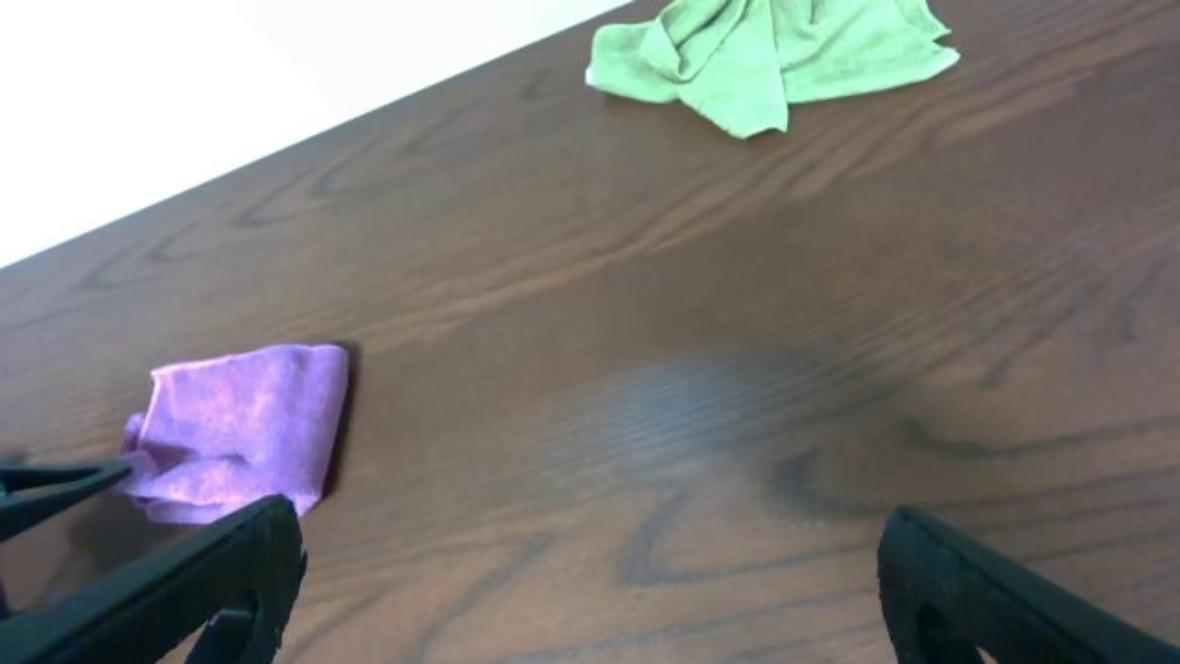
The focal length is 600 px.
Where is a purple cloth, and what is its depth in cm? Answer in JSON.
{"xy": [227, 443], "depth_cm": 41.7}
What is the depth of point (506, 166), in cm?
55.2
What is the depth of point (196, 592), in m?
0.071
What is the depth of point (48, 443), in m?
0.529
